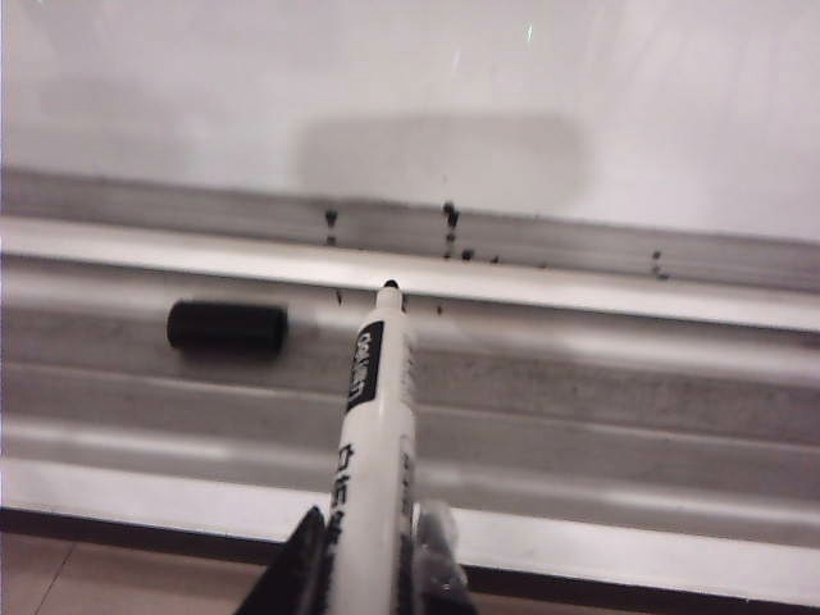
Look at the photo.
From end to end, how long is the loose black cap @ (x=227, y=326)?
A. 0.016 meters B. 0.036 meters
B
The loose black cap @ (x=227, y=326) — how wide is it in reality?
0.014 meters
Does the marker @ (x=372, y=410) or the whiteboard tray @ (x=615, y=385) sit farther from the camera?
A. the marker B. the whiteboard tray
B
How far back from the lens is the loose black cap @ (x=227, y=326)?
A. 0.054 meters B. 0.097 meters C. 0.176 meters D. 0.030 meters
C
